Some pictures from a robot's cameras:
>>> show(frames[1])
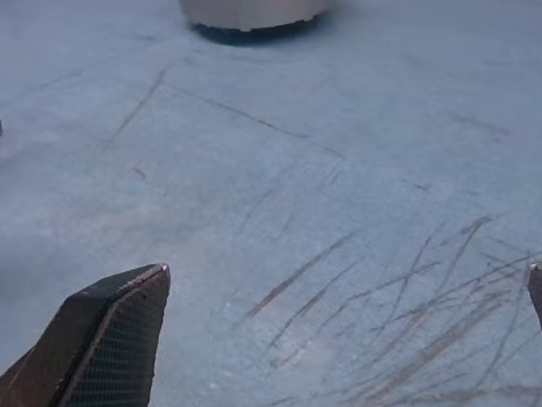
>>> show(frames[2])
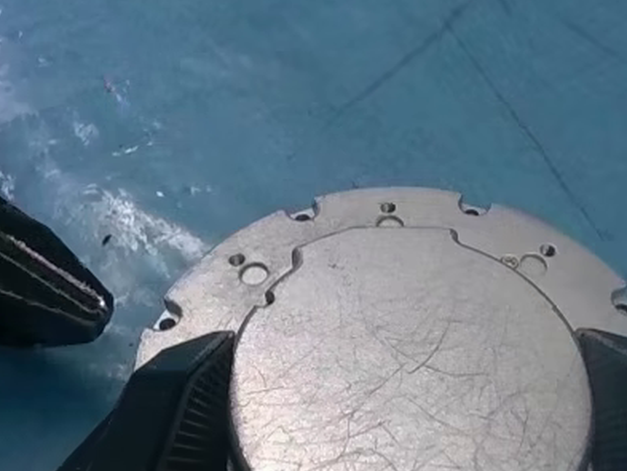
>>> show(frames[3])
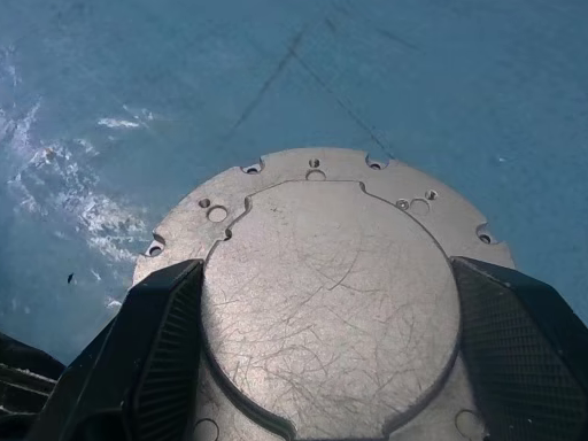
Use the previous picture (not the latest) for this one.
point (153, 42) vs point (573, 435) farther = point (153, 42)
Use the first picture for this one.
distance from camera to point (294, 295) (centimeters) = 16.0
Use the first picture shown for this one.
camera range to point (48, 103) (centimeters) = 26.8
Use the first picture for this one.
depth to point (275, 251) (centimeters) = 17.6
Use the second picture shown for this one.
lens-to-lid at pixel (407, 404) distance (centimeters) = 9.4
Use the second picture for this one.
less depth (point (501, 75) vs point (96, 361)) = point (96, 361)
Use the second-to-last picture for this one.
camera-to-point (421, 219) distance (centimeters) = 12.3
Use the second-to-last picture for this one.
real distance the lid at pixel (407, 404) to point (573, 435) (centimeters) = 2.5
